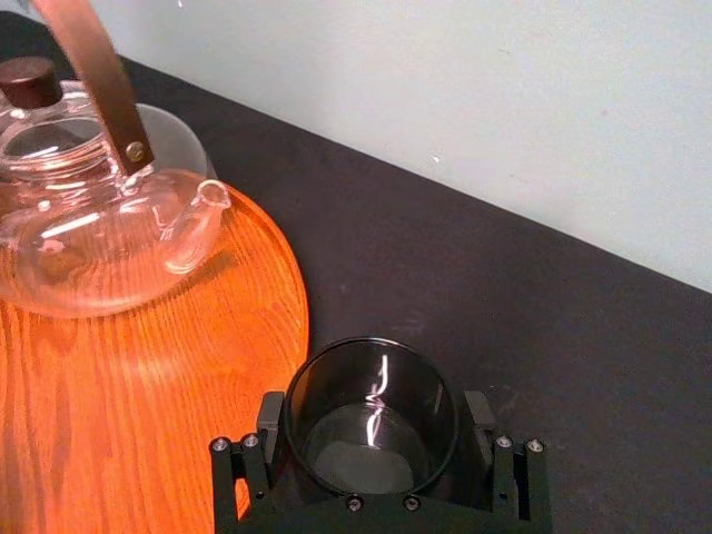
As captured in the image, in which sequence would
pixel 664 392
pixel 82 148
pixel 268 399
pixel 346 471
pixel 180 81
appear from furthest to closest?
1. pixel 180 81
2. pixel 664 392
3. pixel 82 148
4. pixel 346 471
5. pixel 268 399

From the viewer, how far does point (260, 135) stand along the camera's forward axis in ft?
1.367

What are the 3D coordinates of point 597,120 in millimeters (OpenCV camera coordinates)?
(149, -95, 270)

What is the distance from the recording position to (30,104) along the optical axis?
0.695 ft

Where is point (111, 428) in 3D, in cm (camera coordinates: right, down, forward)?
(-12.2, 7.7, 21.5)

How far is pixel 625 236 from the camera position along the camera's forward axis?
30.5 cm

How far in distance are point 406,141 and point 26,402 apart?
309 mm

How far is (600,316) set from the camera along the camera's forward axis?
10.86 inches

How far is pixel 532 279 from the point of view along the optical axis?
0.972 feet

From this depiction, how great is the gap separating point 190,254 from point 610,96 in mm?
261

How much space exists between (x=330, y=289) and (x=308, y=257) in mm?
34

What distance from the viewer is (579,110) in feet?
0.895

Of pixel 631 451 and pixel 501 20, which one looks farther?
pixel 501 20

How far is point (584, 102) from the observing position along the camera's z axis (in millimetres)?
268

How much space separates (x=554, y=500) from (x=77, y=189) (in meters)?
0.273

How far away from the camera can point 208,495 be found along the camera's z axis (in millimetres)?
194

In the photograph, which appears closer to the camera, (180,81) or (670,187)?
(670,187)
